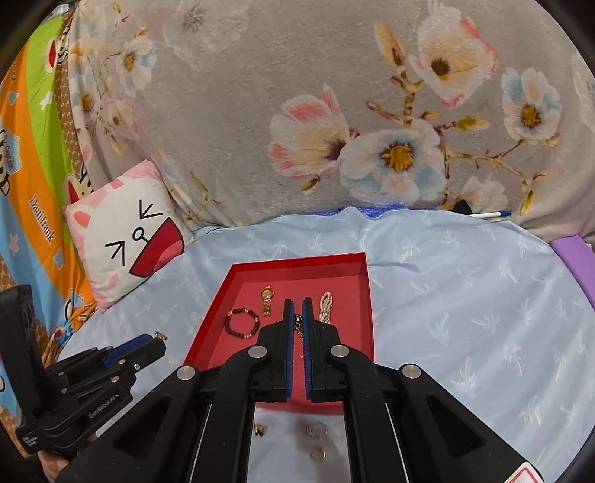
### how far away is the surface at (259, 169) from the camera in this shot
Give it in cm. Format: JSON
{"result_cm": 48.7}

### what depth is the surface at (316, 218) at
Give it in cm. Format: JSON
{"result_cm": 52.6}

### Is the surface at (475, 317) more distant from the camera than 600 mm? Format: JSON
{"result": false}

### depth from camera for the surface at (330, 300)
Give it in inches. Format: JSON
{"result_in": 13.5}

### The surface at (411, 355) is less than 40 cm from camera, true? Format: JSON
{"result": true}

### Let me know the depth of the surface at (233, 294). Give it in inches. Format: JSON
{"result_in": 15.9}

